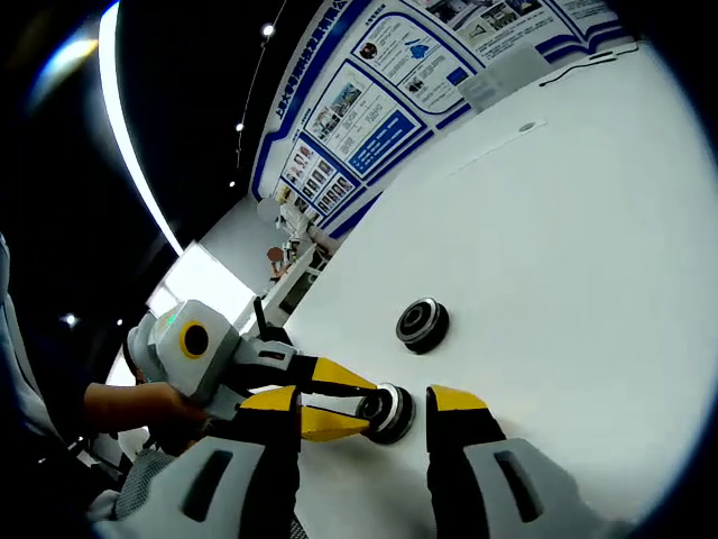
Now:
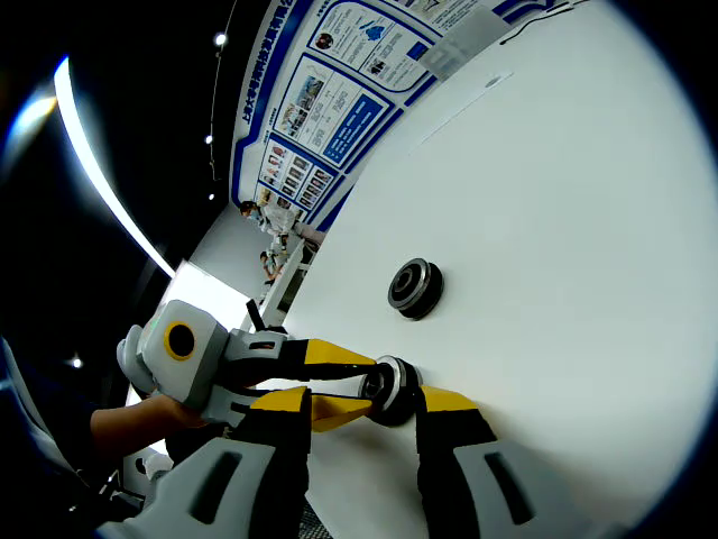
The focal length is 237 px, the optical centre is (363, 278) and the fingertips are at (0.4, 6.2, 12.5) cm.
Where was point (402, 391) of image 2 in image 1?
[397, 416]
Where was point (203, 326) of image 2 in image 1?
[218, 329]
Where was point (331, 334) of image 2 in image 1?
[337, 354]
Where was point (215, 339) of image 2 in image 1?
[227, 342]
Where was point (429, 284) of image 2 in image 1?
[436, 324]
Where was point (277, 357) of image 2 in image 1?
[286, 369]
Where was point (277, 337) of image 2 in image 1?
[287, 350]
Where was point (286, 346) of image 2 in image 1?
[295, 360]
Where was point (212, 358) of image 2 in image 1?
[221, 359]
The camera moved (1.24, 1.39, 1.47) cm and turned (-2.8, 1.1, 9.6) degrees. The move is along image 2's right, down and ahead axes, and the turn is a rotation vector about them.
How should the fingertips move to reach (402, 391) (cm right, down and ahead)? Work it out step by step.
Same point in image 1: (397, 416)
Lens distortion: too large to triangulate
Depth by eye: about 11.6 cm
Right of the camera: about 2.1 cm
Down from the camera: about 6.1 cm
Offset = (right, down, depth) - fingertips = (2.1, 6.1, 11.6) - (0.4, 6.2, 12.5) = (1.7, -0.1, -0.9) cm
Between the fingers? yes
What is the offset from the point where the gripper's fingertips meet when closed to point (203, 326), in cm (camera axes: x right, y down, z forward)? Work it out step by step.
Same point in image 1: (218, 329)
Lens distortion: too large to triangulate
Depth by eye: about 14.4 cm
Right of the camera: about -11.8 cm
Down from the camera: about 3.5 cm
Offset = (right, down, depth) - fingertips = (-11.8, 3.5, 14.4) - (0.4, 6.2, 12.5) = (-12.2, -2.7, 1.9) cm
Between the fingers? no
